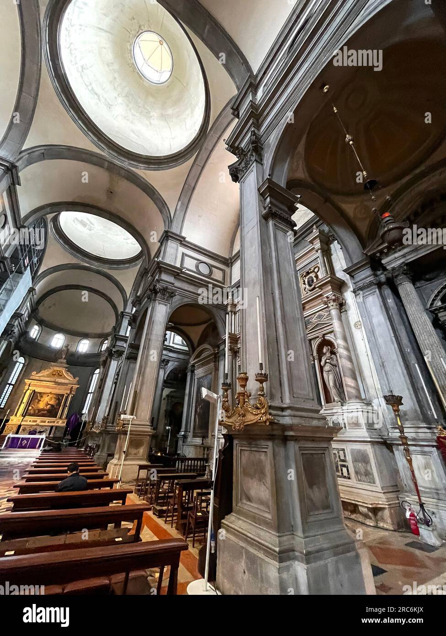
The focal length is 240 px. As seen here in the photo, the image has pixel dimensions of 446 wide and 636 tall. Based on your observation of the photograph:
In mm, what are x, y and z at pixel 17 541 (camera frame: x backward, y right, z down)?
(-1999, -1691, 1844)

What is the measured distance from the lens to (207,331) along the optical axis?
480 inches

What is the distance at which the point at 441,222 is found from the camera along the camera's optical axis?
16.0 feet

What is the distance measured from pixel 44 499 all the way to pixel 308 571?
270cm

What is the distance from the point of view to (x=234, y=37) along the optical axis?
5367 mm

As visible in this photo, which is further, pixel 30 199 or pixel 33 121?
pixel 30 199

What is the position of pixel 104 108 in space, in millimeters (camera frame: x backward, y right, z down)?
(-9336, -4574, -8066)

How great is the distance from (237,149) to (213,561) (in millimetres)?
6089

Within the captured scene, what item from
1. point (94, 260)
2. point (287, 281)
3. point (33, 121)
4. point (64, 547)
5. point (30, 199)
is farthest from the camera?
point (94, 260)

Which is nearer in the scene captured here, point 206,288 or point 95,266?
point 206,288

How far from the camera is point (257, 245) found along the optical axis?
3.39 metres

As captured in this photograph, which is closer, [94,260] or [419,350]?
[419,350]

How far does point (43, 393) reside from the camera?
681 inches

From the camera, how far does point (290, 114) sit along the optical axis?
3891mm

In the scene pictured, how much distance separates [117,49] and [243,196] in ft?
34.1

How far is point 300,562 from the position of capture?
183cm

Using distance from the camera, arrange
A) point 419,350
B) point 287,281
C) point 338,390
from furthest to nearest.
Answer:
point 338,390, point 419,350, point 287,281

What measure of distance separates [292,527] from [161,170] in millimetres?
11433

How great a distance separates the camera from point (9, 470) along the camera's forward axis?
26.0 ft

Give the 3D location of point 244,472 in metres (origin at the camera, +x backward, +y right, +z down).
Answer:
(-2.45, 0.22, 1.56)

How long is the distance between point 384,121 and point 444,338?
13.8 ft

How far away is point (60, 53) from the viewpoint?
25.0 feet

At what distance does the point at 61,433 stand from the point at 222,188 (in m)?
20.8
